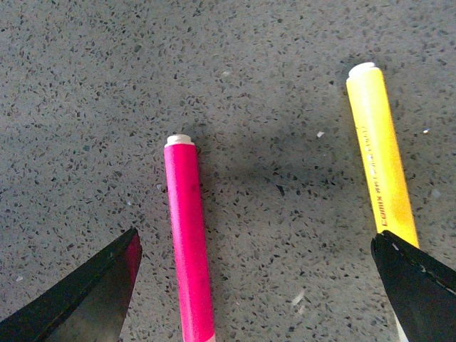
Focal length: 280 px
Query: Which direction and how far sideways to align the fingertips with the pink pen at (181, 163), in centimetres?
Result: left 3.0 centimetres
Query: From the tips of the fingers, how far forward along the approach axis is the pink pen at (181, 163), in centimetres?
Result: approx. 4.3 centimetres
